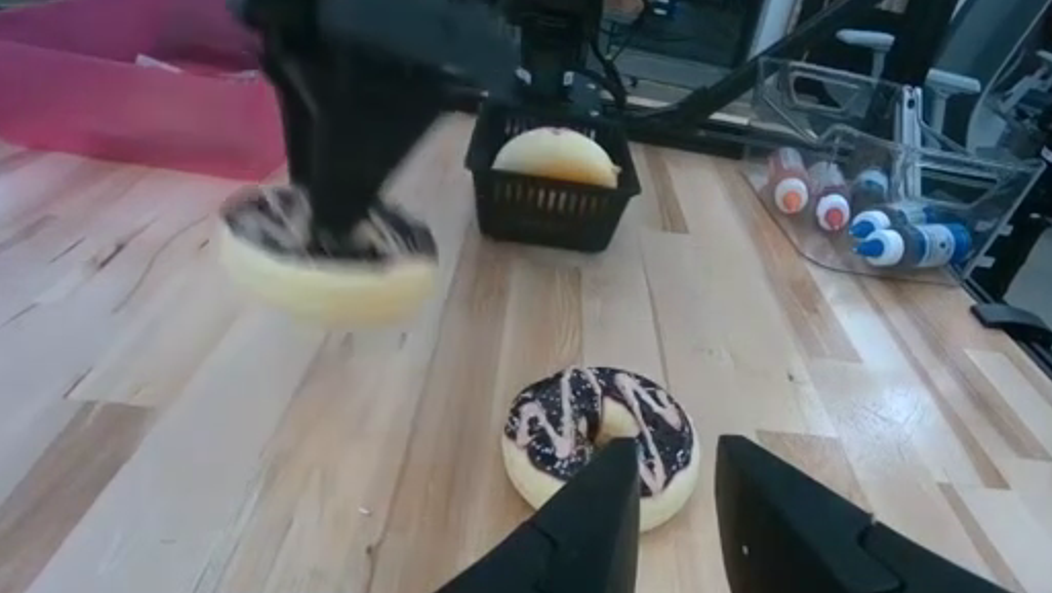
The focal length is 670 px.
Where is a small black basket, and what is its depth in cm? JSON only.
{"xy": [540, 210], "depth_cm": 43.5}
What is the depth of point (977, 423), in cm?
38.4
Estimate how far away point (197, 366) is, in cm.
29.8
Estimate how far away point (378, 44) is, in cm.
19.1
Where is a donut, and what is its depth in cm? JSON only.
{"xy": [589, 405], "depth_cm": 28.6}
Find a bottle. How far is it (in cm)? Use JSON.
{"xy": [913, 247], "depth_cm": 52.6}
